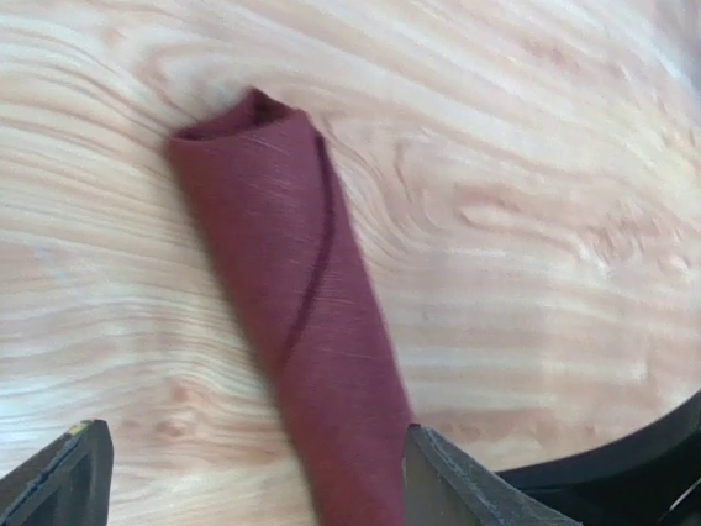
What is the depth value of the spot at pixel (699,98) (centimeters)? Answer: 54.4 cm.
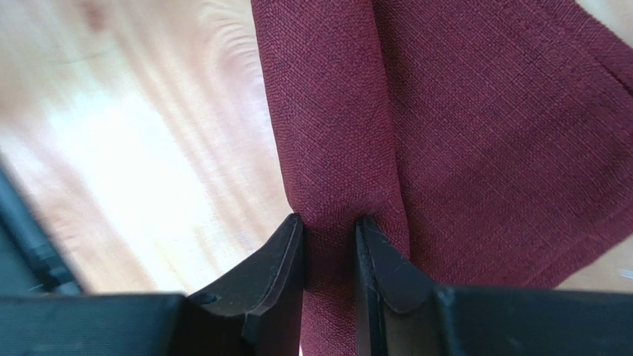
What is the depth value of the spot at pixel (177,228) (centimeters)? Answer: 20.3 cm.
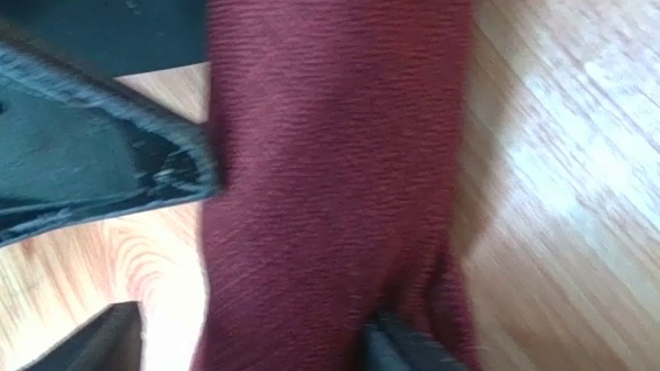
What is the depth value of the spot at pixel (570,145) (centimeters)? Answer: 12.8 cm.
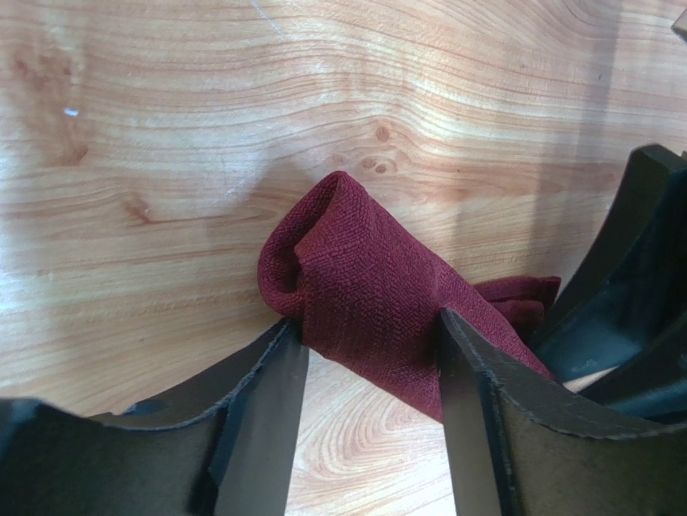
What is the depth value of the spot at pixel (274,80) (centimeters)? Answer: 13.4 cm.
